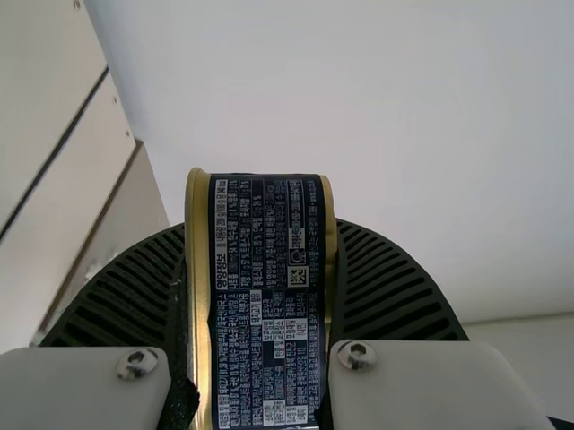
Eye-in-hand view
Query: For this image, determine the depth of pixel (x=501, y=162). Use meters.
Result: ~0.808 meters
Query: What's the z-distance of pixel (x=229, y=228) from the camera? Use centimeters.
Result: ~10.6 centimeters
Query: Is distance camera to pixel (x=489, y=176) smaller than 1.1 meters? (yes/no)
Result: Yes
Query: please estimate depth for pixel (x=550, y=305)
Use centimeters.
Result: ~136.1 centimeters
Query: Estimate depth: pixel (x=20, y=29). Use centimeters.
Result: ~49.4 centimeters
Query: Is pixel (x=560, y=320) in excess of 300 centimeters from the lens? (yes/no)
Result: No
